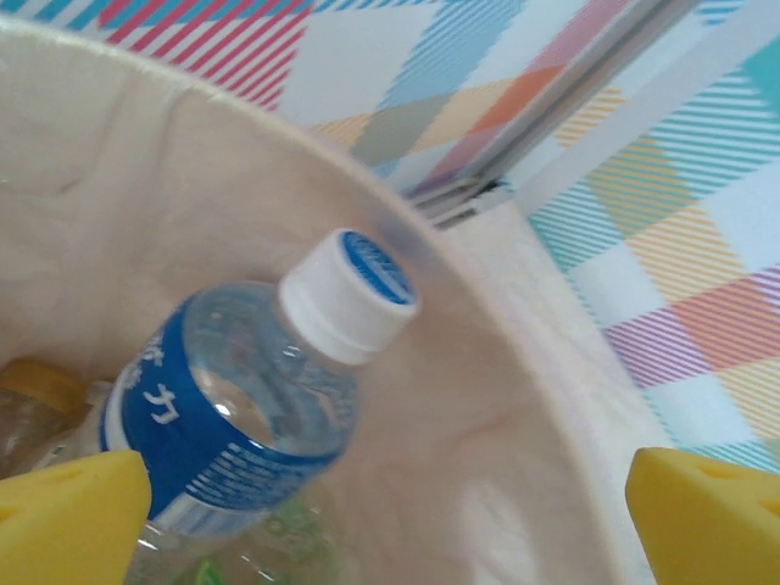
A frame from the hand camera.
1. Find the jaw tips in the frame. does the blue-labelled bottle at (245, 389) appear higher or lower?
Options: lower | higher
higher
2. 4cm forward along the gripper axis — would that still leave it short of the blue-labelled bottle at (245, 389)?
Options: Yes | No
No
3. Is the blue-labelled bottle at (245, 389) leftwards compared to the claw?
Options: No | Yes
Yes
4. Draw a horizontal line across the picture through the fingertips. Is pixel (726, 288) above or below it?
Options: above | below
above
